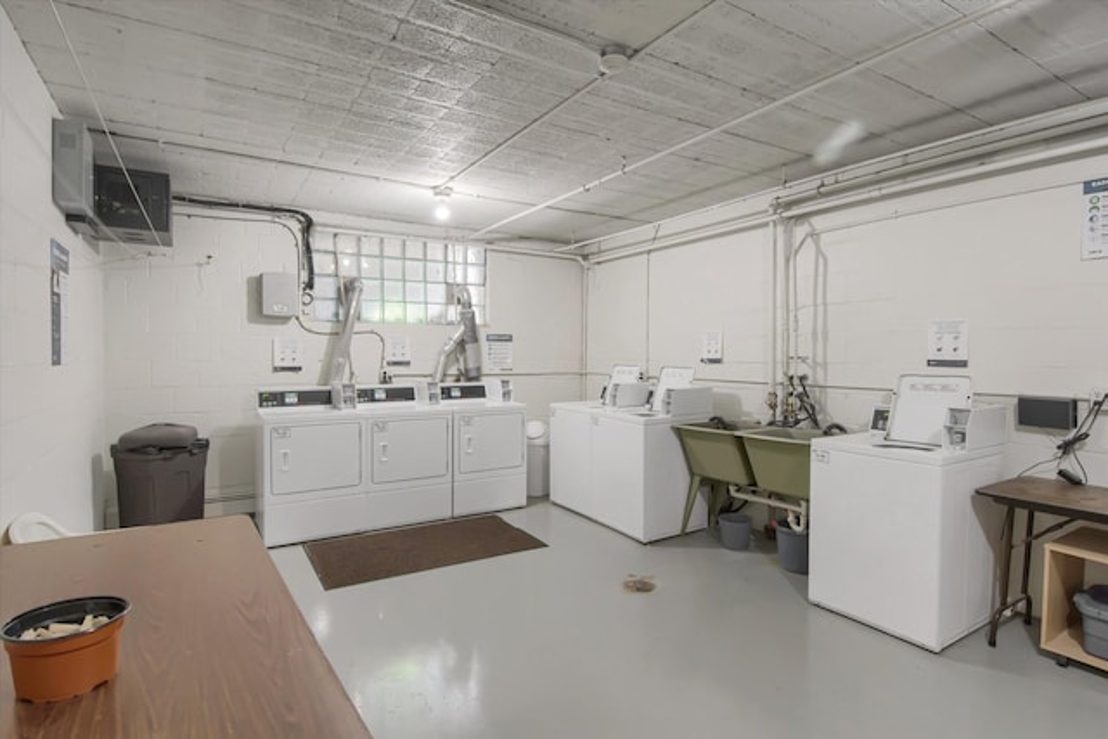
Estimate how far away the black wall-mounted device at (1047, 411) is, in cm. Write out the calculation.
Edges: (1015, 411), (1078, 415)
Actual span ≈ 32.1 cm
Apparent span = sqrt((1078 - 1015)^2 + (415 - 411)^2) = 63 px
Focal length ≈ 580 px
Distance = focal length * actual span / apparent span = 580 * 32.1 / 63 = 295.5 cm
